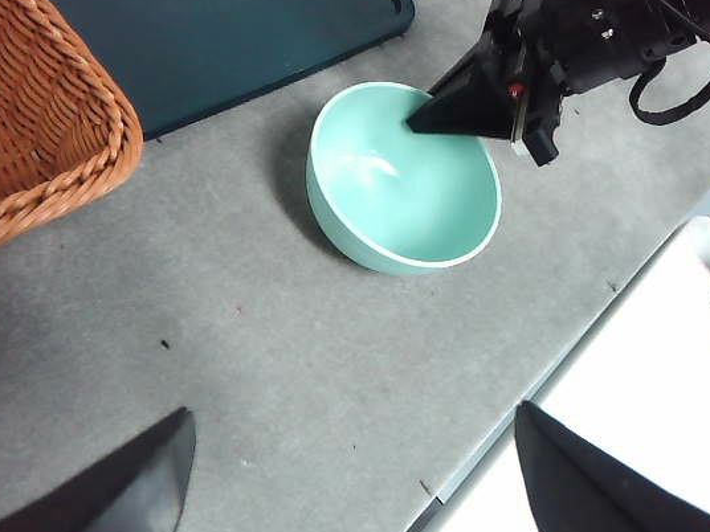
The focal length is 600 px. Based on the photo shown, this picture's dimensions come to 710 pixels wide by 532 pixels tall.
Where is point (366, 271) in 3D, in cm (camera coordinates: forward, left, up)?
(37.1, -0.7, -0.4)

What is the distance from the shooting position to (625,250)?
0.469 metres

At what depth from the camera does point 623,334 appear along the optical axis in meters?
0.433

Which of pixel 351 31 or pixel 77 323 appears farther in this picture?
pixel 351 31

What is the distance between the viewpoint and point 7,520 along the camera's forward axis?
3.16 inches

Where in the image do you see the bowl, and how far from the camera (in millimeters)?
(395, 184), 402 millimeters

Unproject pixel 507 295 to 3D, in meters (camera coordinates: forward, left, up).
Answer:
(0.407, -0.104, -0.020)

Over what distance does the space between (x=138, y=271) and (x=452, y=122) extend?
200 mm

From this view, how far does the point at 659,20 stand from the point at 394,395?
23.3 cm

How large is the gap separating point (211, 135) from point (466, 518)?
26.8 centimetres

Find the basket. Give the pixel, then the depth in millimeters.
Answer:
[3,146], 306 millimeters

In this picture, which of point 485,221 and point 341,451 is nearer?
point 341,451

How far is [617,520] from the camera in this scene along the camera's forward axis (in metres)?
0.080

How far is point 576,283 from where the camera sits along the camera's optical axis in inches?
17.14

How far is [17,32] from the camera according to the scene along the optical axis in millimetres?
291

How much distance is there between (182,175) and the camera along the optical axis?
13.72 inches

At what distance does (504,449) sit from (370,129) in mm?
213

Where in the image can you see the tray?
(215,25)

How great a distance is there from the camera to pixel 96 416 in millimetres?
281

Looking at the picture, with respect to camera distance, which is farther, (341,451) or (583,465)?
(341,451)
